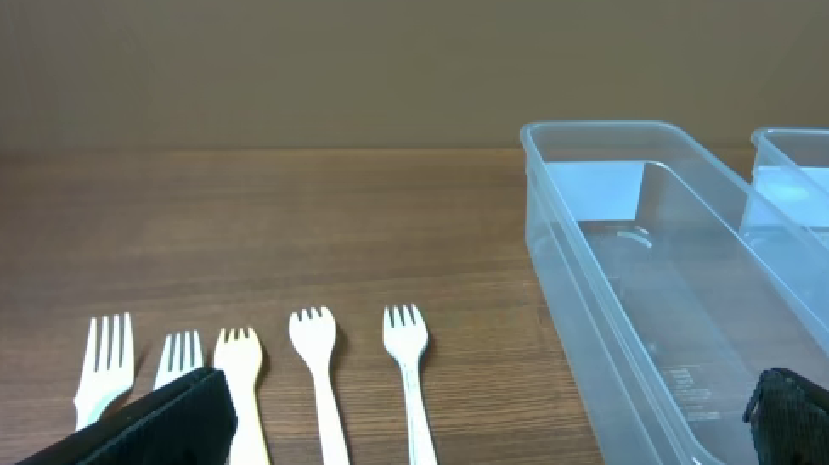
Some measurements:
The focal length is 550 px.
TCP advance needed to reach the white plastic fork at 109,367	0.178 meters.
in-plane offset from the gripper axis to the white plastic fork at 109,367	Left by 0.232 meters, then down by 0.161 meters.
